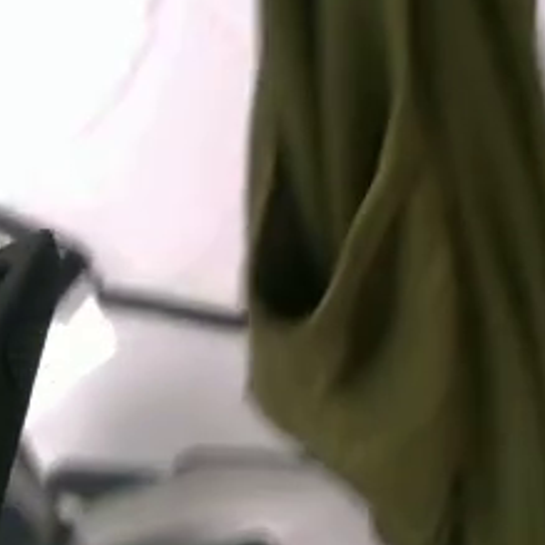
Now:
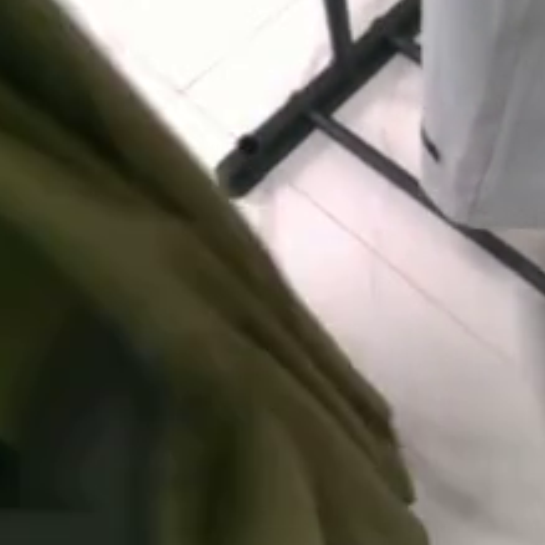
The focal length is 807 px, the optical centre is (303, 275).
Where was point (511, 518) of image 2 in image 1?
out of view
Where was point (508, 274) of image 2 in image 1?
out of view
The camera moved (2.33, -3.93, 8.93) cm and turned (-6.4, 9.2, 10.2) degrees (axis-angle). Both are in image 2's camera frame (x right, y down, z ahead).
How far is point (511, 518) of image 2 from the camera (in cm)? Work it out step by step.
In image 1: out of view, so can't triangulate
Depth ~ 73.1 cm
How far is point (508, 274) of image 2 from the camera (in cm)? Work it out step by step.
In image 1: out of view, so can't triangulate
Depth ~ 82.7 cm
